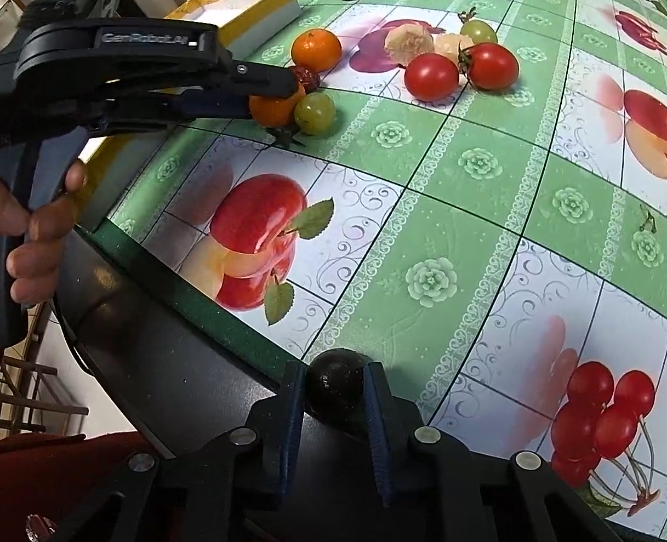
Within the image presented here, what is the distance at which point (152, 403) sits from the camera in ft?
0.498

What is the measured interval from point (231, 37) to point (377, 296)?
0.247 metres

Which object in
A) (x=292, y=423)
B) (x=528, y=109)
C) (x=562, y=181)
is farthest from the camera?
(x=528, y=109)

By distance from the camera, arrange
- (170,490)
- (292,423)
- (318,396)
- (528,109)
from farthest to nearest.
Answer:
(528,109), (318,396), (292,423), (170,490)

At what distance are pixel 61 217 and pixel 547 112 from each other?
26.5 cm

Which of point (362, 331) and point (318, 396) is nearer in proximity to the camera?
point (318, 396)

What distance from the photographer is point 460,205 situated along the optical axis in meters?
0.152

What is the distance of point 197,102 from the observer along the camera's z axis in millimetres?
177

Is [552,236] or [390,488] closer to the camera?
[390,488]

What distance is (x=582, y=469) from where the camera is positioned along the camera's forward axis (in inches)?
3.68

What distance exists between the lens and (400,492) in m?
0.064

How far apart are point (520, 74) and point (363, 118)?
0.115m

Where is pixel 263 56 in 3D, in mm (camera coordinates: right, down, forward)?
(-60, -189, 250)

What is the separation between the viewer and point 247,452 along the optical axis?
0.233 ft

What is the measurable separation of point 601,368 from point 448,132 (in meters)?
0.143

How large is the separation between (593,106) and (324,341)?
221 millimetres

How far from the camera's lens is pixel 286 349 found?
14.9cm

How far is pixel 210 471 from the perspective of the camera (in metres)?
0.062

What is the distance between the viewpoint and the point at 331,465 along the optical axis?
0.392 feet

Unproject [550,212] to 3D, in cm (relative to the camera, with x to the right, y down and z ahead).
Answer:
(10.5, -2.9, 13.7)

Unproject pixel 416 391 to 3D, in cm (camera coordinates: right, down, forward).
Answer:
(3.4, 4.8, 12.8)

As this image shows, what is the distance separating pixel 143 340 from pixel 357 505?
14.1 cm

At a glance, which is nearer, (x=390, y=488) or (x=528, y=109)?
(x=390, y=488)
